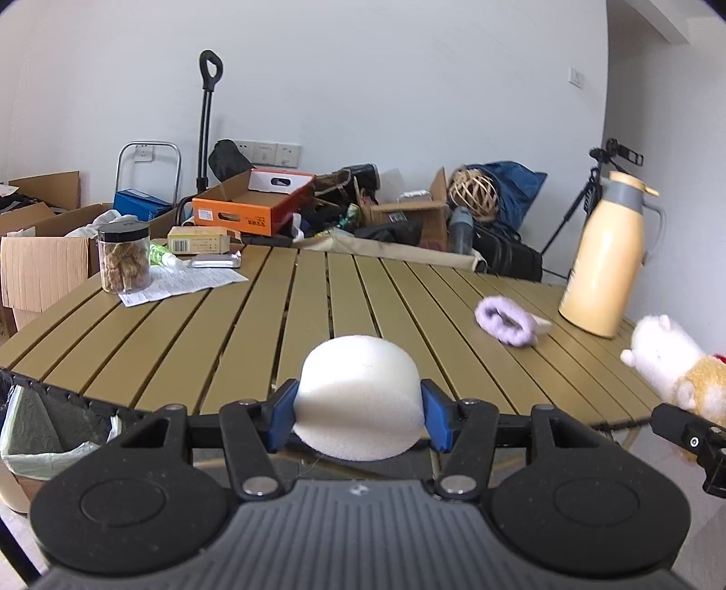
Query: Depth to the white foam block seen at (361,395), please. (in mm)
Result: 123 mm
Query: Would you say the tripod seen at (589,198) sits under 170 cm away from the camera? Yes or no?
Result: Yes
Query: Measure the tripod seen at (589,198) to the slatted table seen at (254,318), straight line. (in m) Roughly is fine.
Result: 1.33 m
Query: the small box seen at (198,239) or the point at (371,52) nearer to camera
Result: The small box seen at (198,239)
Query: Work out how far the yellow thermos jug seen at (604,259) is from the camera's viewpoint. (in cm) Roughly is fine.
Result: 50 cm
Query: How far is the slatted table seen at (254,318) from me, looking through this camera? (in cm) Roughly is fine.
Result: 42 cm
